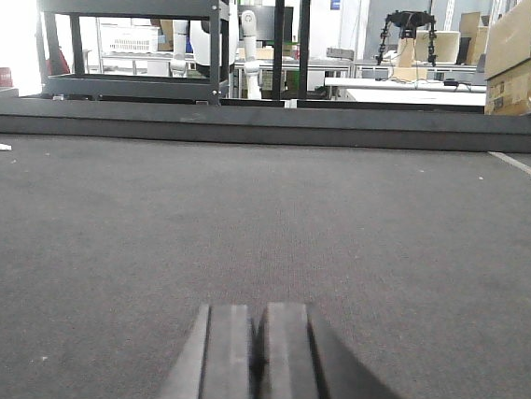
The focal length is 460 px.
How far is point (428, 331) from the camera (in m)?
0.382
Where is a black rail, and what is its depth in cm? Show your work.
Location: (234, 116)
Opposite edges: (251, 143), (252, 108)
Apparent span = √((252 − 251)² + (143 − 108)²) = 35 px
Real span ≈ 7.6 cm
Depth = focal length × real span / apparent span = 460 × 7.6 / 35 = 99.9 cm
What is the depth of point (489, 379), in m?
0.330
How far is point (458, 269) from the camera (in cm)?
48.5
